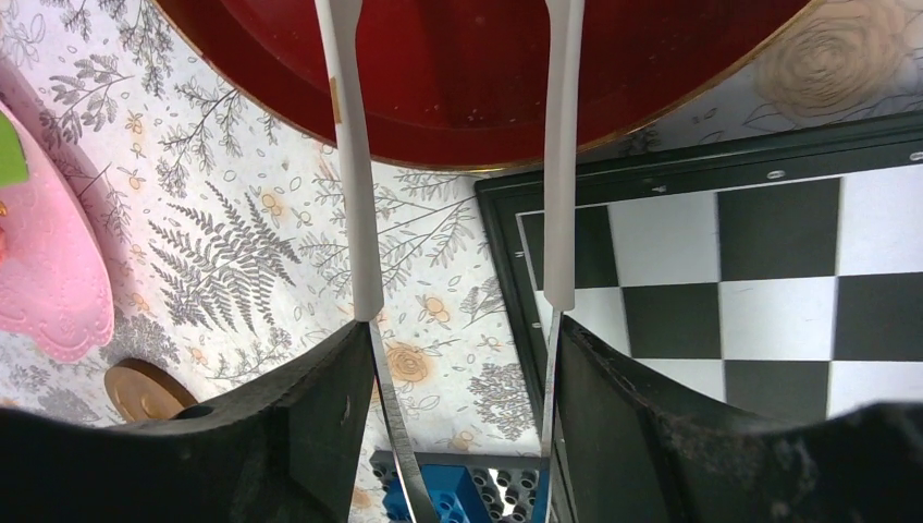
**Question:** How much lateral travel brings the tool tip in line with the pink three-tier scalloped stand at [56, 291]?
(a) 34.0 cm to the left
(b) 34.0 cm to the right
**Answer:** a

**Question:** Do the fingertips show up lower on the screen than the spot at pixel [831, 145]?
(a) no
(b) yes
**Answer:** b

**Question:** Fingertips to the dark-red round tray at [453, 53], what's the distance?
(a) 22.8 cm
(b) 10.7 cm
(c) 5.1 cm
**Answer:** b

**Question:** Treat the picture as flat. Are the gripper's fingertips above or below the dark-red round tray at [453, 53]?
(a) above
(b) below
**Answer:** b

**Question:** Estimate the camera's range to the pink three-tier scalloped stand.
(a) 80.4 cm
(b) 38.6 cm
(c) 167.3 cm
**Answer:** b

